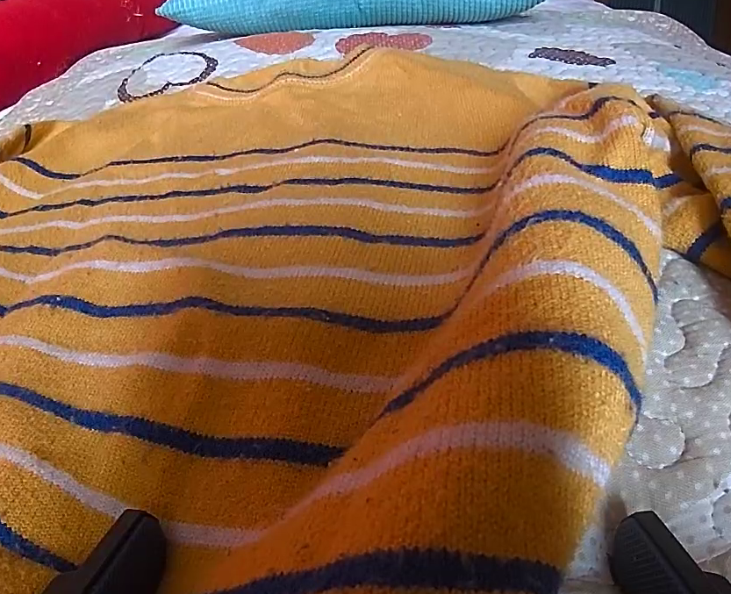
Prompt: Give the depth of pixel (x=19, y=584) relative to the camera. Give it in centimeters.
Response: Somewhere near 8.7 cm.

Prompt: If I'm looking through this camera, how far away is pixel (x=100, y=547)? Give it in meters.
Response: Around 0.084 m.

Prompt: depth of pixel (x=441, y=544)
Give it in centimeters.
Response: Estimated at 6.6 cm.

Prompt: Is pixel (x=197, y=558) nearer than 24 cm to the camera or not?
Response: yes

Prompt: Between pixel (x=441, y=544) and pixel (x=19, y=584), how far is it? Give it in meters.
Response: ~0.094 m

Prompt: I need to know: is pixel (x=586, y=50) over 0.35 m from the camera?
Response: yes

